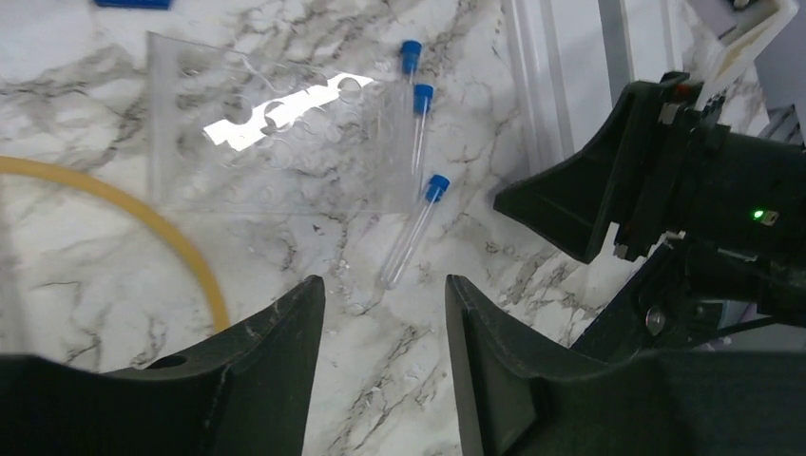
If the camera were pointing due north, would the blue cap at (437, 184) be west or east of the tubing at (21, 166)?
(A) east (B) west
A
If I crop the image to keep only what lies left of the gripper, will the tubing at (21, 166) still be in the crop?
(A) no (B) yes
B
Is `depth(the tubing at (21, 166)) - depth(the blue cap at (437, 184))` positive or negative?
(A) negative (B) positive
A
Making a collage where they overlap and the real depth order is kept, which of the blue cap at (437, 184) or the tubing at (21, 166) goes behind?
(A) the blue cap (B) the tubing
A
